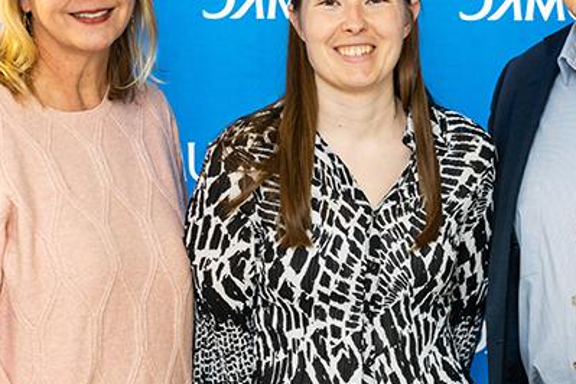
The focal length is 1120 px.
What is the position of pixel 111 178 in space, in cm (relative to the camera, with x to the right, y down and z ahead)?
(-32, -3, 211)

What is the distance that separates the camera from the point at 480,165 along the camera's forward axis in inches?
84.9

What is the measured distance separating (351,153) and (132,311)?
0.49 m

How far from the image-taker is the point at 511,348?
2177mm

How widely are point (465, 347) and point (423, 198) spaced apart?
0.36 m

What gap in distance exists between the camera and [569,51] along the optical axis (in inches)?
86.2

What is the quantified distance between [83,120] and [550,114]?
0.91 metres

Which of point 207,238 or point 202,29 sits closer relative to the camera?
point 207,238

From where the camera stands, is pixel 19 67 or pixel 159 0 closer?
pixel 19 67

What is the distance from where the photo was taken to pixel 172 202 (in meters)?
2.21

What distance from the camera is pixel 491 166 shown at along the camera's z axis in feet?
7.16

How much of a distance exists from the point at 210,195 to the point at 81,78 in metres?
0.34

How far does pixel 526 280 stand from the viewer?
7.05 ft

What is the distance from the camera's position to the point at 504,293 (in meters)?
2.14

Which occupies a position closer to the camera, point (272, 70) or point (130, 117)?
point (130, 117)

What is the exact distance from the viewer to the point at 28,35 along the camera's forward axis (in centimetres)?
208

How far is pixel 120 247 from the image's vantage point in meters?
2.06

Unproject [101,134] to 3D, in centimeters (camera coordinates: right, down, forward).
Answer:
(-35, -11, 213)

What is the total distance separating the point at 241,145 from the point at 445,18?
1141mm

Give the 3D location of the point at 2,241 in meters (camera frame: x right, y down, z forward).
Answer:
(-0.48, 0.08, 1.95)

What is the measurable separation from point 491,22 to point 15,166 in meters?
1.54
